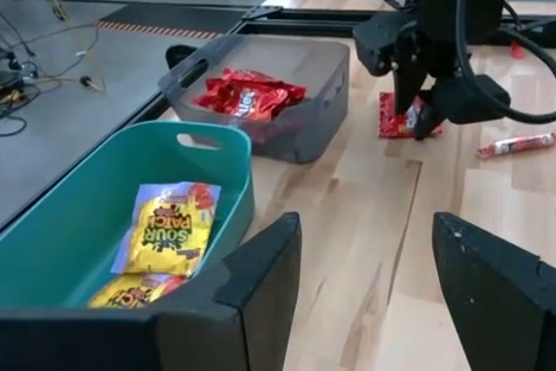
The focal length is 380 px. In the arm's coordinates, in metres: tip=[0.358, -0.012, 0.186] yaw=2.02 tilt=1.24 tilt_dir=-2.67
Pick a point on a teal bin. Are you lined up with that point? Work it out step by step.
Teal bin: pixel (41, 269)
Spot straight below the gripper: below the image
Offset right in the image ~ -0.250 m
Offset up in the image ~ 0.105 m
Image right, in the arm's axes = (cos(yaw), sin(yaw)) = (cos(2.02), sin(2.02)) = (-0.434, 0.901)
Image up, in the arm's axes = (-sin(yaw), cos(yaw)) = (-0.901, -0.434)
Move = offset right * image right + offset up * image up = -0.250 * (-0.434, 0.901) + 0.105 * (-0.901, -0.434) = (0.014, -0.271) m
Target = tip + move = (0.358, -0.012) + (0.014, -0.271) = (0.372, -0.283) m
Distance to move = sqrt(0.014**2 + (-0.271)**2) = 0.271 m
Lined up (within 0.02 m)? 0.271 >= 0.02, so no
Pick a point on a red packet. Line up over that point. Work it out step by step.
Red packet: pixel (394, 123)
Spot straight below the gripper: below the image
Offset right in the image ~ 0.050 m
Offset up in the image ~ 0.304 m
Image right, in the arm's axes = (cos(yaw), sin(yaw)) = (cos(2.02), sin(2.02)) = (-0.434, 0.901)
Image up, in the arm's axes = (-sin(yaw), cos(yaw)) = (-0.901, -0.434)
Move = offset right * image right + offset up * image up = 0.050 * (-0.434, 0.901) + 0.304 * (-0.901, -0.434) = (-0.296, -0.087) m
Target = tip + move = (0.358, -0.012) + (-0.296, -0.087) = (0.062, -0.099) m
Distance to move = sqrt((-0.296)**2 + (-0.087)**2) = 0.309 m
Lined up already (within 0.02 m)? 0.309 >= 0.02, so no
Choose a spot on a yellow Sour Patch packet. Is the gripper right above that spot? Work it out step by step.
Yellow Sour Patch packet: pixel (162, 248)
Spot straight below the gripper: below the image
Offset right in the image ~ -0.163 m
Offset up in the image ~ 0.127 m
Image right, in the arm's axes = (cos(yaw), sin(yaw)) = (cos(2.02), sin(2.02)) = (-0.434, 0.901)
Image up, in the arm's axes = (-sin(yaw), cos(yaw)) = (-0.901, -0.434)
Move = offset right * image right + offset up * image up = -0.163 * (-0.434, 0.901) + 0.127 * (-0.901, -0.434) = (-0.044, -0.202) m
Target = tip + move = (0.358, -0.012) + (-0.044, -0.202) = (0.314, -0.214) m
Distance to move = sqrt((-0.044)**2 + (-0.202)**2) = 0.207 m
Lined up (within 0.02 m)? 0.207 >= 0.02, so no
